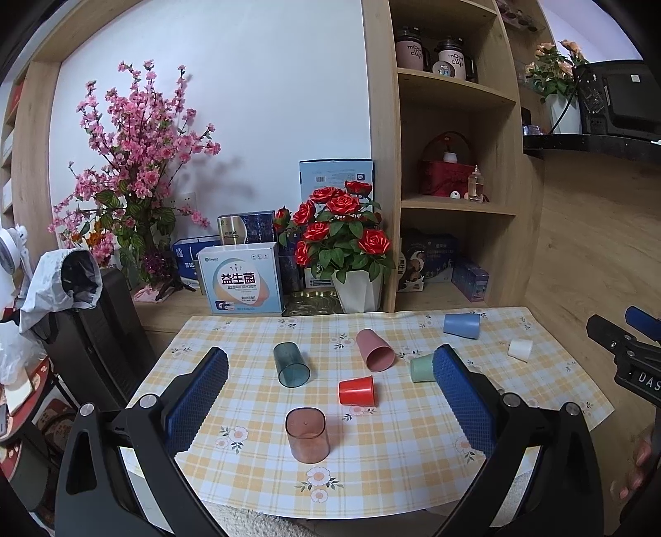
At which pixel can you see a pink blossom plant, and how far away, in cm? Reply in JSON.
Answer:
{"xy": [128, 182], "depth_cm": 71.7}

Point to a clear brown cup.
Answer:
(307,434)

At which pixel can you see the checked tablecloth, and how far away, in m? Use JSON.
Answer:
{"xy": [397, 467], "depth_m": 0.328}

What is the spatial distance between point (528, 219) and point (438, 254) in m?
0.419

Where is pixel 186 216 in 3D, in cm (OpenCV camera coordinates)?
(-66.5, -27.0, 103.2)

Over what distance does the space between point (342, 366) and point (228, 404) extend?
28.1 cm

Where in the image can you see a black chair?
[95, 331]

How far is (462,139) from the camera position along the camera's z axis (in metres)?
0.824

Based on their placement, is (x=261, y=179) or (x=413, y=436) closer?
(x=413, y=436)

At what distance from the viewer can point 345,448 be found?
1.232 feet

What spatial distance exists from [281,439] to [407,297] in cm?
69.9

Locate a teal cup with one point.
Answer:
(290, 364)

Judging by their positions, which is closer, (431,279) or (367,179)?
(367,179)

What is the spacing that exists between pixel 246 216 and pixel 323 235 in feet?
1.267

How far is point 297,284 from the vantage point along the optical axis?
1.009 meters

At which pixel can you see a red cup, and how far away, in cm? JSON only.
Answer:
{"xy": [357, 390], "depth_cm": 44.8}

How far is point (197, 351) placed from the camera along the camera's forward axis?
0.626 meters

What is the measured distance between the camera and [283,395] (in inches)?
19.69

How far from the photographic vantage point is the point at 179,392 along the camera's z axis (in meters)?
0.074

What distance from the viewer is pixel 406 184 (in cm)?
93.5

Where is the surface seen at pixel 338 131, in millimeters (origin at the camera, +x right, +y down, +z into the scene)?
(39, -560, 882)

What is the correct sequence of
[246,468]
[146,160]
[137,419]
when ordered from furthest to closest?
[146,160] > [246,468] > [137,419]

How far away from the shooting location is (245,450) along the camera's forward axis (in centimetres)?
36.5
